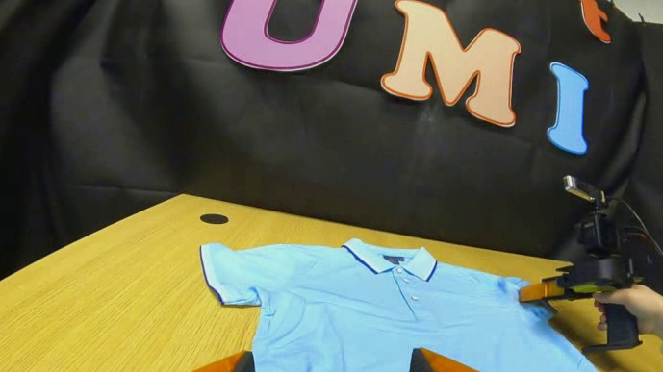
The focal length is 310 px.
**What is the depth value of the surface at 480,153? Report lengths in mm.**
626mm, roughly.

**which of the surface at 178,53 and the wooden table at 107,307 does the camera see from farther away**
Farther: the surface at 178,53

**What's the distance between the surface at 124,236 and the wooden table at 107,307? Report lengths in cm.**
Approximately 19.0cm.

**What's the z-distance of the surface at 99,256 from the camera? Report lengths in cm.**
The depth is 30.1cm.

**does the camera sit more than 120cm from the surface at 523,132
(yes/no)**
no

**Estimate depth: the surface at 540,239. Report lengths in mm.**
The depth is 662mm.

